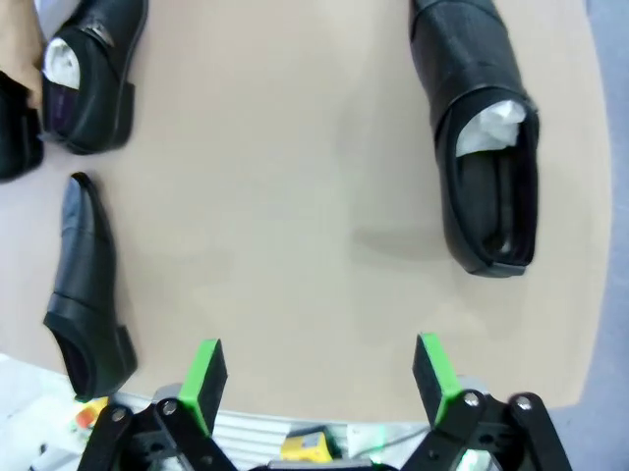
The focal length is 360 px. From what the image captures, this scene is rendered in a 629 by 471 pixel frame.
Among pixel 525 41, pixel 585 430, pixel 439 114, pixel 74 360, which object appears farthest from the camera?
pixel 585 430

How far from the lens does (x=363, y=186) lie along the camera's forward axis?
0.308 m

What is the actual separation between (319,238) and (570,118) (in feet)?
0.866

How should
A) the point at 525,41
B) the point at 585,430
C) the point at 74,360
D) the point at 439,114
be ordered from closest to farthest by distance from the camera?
the point at 439,114 → the point at 525,41 → the point at 74,360 → the point at 585,430

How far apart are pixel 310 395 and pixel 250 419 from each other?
270mm

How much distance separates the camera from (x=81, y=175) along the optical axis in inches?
13.73

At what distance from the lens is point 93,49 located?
25.8 centimetres

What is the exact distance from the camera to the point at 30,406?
1.896 feet

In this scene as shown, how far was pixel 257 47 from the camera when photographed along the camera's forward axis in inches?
11.76

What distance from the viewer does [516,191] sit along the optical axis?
0.238m

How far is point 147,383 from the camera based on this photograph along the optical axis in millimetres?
424

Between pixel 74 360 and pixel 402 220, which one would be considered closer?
pixel 402 220

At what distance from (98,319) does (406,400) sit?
353mm

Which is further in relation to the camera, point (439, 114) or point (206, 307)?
point (206, 307)

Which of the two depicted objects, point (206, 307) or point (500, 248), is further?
point (206, 307)

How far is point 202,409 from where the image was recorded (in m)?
0.103

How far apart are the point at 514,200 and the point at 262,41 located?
26.1cm

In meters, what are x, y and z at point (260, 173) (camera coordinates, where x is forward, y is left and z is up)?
(0.325, 0.050, 0.065)

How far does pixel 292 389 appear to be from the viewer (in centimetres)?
37.3

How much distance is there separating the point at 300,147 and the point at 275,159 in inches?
1.00

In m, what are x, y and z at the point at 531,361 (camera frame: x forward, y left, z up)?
(0.308, -0.224, -0.123)

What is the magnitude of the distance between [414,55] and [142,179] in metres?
0.301

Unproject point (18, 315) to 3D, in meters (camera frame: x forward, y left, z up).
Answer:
(0.481, 0.544, -0.133)
